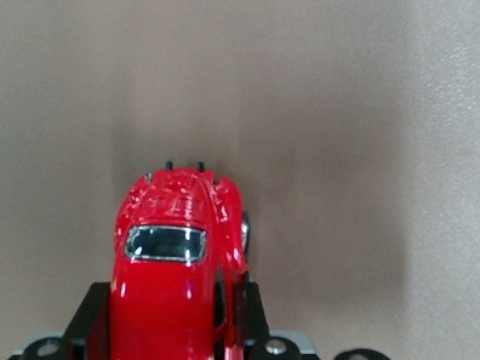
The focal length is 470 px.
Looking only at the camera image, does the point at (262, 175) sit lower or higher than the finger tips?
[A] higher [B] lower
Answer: [A]
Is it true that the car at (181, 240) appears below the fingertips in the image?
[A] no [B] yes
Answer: [A]
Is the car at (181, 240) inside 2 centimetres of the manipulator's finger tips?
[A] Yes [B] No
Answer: [B]
